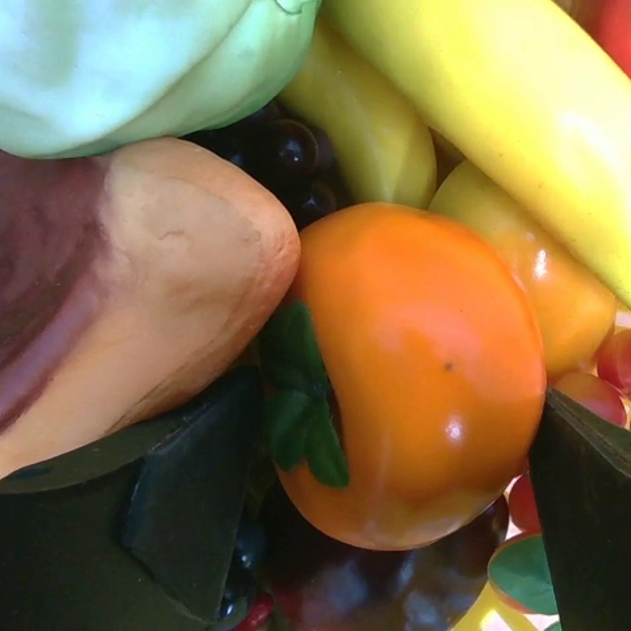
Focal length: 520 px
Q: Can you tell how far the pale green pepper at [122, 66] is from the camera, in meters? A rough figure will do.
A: 0.08 meters
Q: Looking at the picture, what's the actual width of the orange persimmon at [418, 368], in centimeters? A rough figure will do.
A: 6 centimeters
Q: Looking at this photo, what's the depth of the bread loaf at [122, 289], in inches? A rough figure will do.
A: 4 inches
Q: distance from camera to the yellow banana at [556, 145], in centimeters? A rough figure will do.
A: 11 centimeters
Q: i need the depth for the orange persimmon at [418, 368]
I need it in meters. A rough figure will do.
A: 0.10 meters
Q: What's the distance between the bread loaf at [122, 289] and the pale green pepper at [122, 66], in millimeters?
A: 37 millimeters
